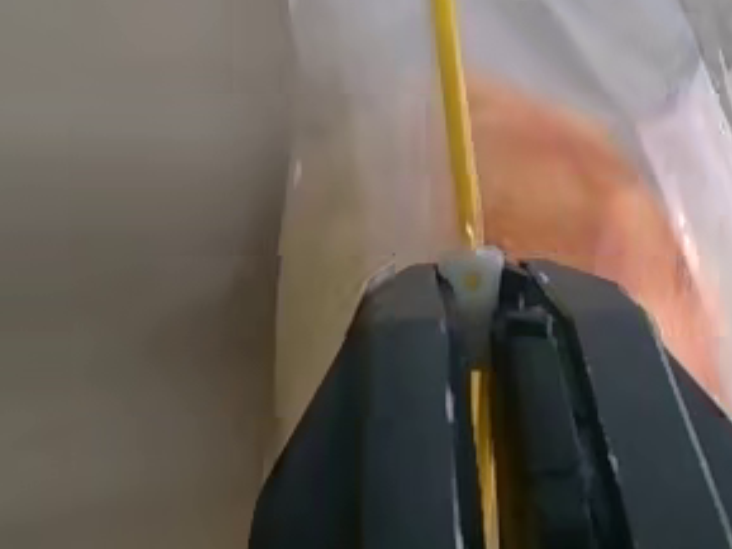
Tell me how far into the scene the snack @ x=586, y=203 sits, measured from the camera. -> Roughly 0.148 m.
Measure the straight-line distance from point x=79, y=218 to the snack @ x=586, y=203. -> Roughly 0.076 m.
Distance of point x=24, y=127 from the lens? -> Roughly 0.149 m.
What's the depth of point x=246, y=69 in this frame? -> Roughly 0.179 m.
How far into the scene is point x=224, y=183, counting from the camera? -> Roughly 0.169 m.
